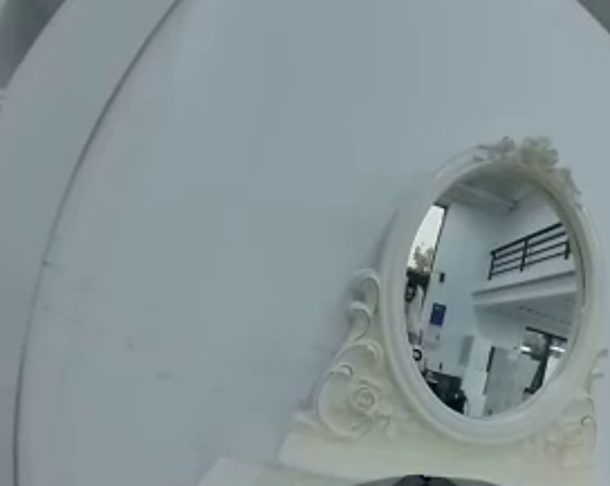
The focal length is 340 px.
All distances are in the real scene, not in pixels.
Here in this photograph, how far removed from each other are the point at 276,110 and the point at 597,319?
0.889 meters

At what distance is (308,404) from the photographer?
2.034 ft

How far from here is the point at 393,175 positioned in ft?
2.382

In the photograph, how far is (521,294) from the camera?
655 millimetres

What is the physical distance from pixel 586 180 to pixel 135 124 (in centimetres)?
111.7

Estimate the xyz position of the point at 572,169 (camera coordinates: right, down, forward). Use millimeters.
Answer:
(671, -231, 708)

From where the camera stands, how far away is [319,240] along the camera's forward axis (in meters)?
0.702

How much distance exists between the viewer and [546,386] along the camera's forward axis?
0.577 meters

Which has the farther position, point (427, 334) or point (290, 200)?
point (290, 200)

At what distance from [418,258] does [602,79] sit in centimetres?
91.4

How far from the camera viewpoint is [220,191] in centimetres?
74.3

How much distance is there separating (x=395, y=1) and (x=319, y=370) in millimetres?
969

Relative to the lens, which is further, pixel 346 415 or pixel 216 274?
pixel 216 274

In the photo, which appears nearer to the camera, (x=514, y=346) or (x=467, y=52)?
(x=514, y=346)

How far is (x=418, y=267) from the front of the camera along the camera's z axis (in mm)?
665

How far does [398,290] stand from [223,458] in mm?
479

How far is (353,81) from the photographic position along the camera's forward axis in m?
0.791

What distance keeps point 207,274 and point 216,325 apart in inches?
4.03

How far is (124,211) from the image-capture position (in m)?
0.753

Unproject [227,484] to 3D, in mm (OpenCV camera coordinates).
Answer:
(-156, 391, 502)

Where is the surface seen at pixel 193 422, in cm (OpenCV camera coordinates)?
(-23.7, 33.8, 63.5)
